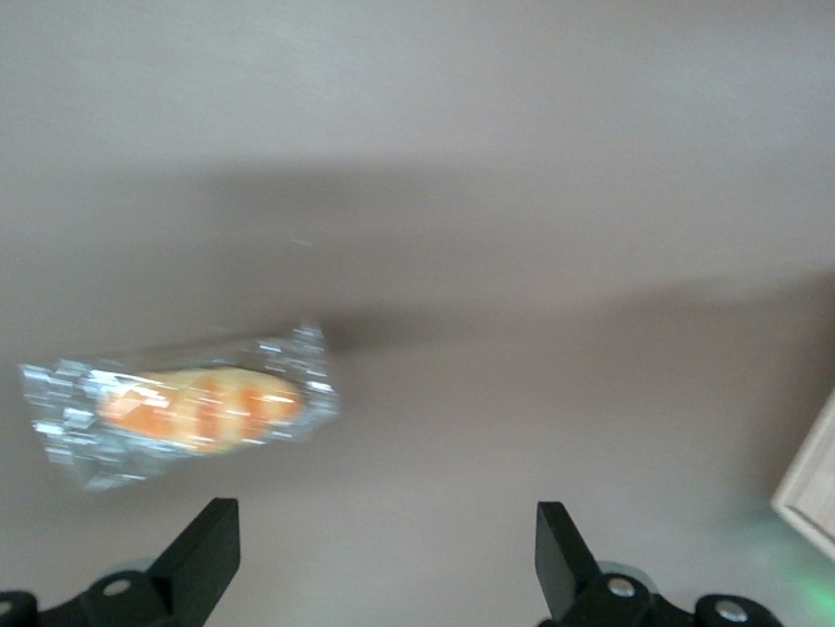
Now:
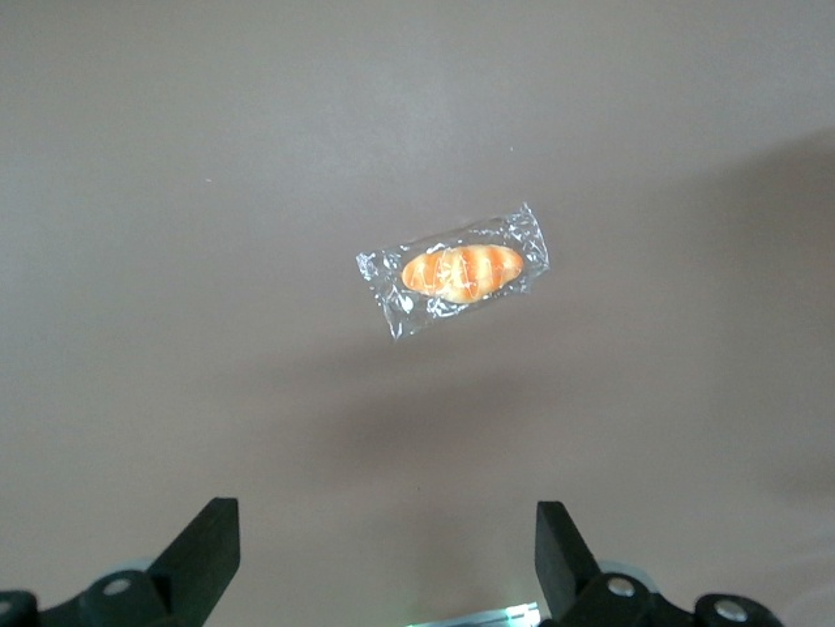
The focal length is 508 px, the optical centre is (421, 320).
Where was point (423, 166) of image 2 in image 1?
[149, 247]
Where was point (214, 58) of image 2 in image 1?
out of view
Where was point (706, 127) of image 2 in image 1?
[564, 258]
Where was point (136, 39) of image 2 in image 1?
out of view
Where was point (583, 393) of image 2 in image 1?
[361, 542]
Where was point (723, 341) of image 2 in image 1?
[530, 492]
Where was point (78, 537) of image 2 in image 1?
out of view
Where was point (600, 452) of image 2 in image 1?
[373, 599]
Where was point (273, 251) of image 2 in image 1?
out of view
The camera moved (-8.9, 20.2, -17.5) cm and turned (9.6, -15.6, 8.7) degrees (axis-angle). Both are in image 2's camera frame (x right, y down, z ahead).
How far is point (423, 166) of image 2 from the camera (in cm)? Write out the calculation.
Match in image 1: (149, 247)
Lens distortion: small
With the camera's turn undone = (149, 247) rotated by (-9.6, 15.6, -8.7) degrees = (307, 364)
Parallax in y = 364 − 166 = 198 px
Pixels from centre = 364 − 320 = 44 px
Depth = (focal length × move down − pixels from centre × move ahead) / parallax = (508 × 20.2 − 44 × (-17.5)) / 198 = (10261.6 − (-770)) / 198 = 11031.6 / 198 = 55.7 cm
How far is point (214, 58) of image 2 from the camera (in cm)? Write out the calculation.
Match in image 1: out of view, so can't triangulate
Depth ≈ 53.1 cm
